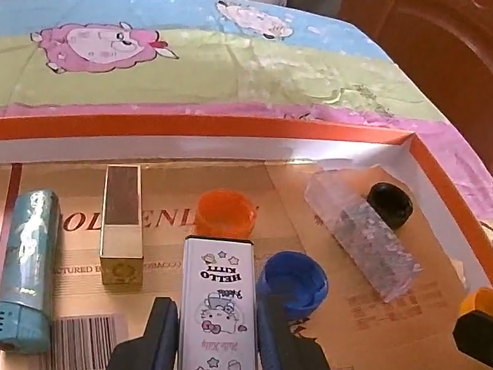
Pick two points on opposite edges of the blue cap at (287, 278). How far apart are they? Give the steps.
Real size ≈ 3.0 cm
Edges: (265, 262), (320, 304)
Size in the image = √((320 - 265)² + (304 - 262)²) = 69 px
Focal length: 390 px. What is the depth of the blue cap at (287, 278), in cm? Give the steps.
Depth = focal length × real size / size in the image = 390 × 3.0 / 69 = 17.0 cm
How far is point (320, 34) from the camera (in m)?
0.450
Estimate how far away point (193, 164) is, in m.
0.226
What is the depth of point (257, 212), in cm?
21.0
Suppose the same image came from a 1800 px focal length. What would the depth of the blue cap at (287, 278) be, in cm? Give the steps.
Depth = focal length × real size / size in the image = 1800 × 3.0 / 69 = 78.3 cm
